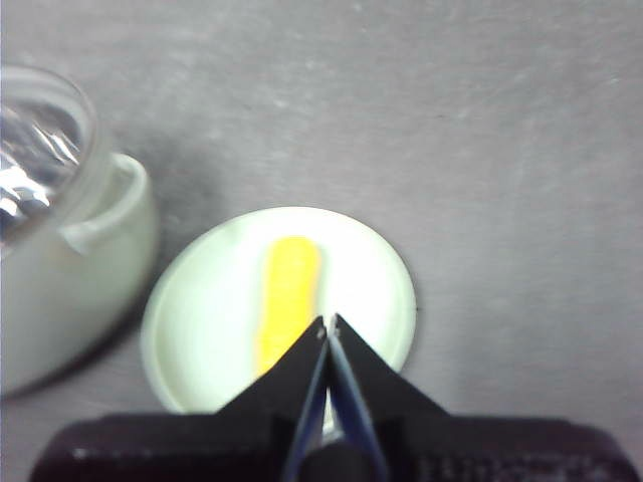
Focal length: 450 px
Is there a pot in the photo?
Yes, on the left.
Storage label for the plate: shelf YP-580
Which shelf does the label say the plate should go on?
Shelf YP-580.
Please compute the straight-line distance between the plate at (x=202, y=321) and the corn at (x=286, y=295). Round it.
0.08 metres
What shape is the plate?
The plate is round.
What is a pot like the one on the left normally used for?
Cooking food.
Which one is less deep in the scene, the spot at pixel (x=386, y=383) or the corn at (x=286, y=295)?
The spot at pixel (x=386, y=383)
